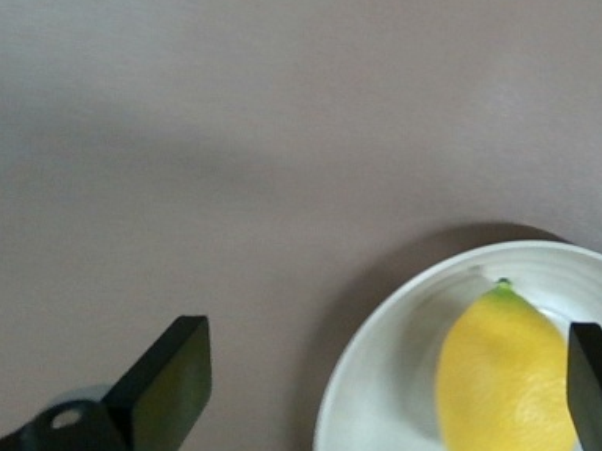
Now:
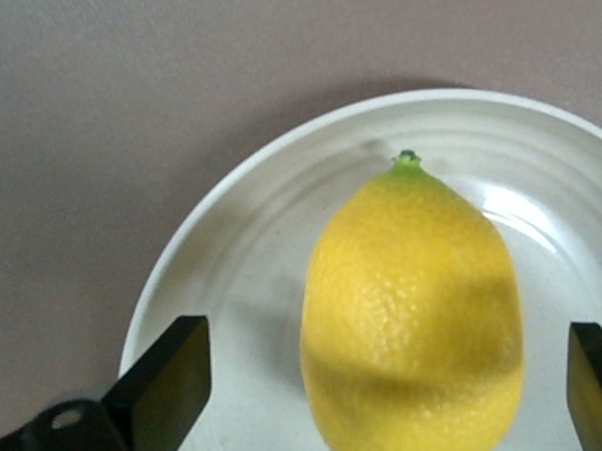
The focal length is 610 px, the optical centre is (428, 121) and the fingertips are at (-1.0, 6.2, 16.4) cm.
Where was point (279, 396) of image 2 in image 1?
[405, 432]
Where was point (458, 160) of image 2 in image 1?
[529, 277]
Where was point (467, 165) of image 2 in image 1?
[535, 281]
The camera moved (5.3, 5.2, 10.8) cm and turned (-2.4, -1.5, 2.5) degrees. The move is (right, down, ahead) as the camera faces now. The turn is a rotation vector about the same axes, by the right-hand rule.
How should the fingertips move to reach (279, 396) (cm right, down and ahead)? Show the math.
In image 1: (405, 432)
Lens distortion: small
With the camera's turn undone = (405, 432) rotated by (2.4, 1.5, -2.5) degrees = (434, 401)
Parallax in x = 434 − 279 = 155 px
Pixels from centre = 434 − 428 = 6 px
Depth = (focal length × move right − pixels from centre × move ahead) ÷ parallax = (610 × 5.3 − 6 × 10.8) ÷ 155 = (3233 − 64.8) ÷ 155 = 3168.2 ÷ 155 = 20.4 cm
Right of the camera ≈ -5.0 cm
Down from the camera ≈ 9.4 cm
From the fingertips = (right, down, depth) − fingertips = (-5.0, 9.4, 20.4) − (-1.0, 6.2, 16.4) = (-4.0, 3.2, 4.0) cm
If I closed now, would that point be between the fingertips? no
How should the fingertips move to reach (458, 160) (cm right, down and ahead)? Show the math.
In image 1: (529, 277)
Lens distortion: small
With the camera's turn undone = (529, 277) rotated by (2.4, 1.5, -2.5) degrees = (551, 246)
Parallax in x = 551 − 458 = 93 px
Pixels from centre = 551 − 428 = 123 px
Depth = (focal length × move right − pixels from centre × move ahead) ÷ parallax = (610 × 5.3 − 123 × 10.8) ÷ 93 = (3233 − 1328.4) ÷ 93 = 1904.6 ÷ 93 = 20.5 cm
Right of the camera = (x − centre x) × depth ÷ focal length = (458 − 428) × 20.5 ÷ 610 = 1.0 cm
Down from the camera = (y − centre y) × depth ÷ focal length = (160 − 121) × 20.5 ÷ 610 = 1.3 cm
From the fingertips = (right, down, depth) − fingertips = (1.0, 1.3, 20.5) − (-1.0, 6.2, 16.4) = (2.0, -4.9, 4.1) cm
If I closed now, would that point be between the fingertips? no
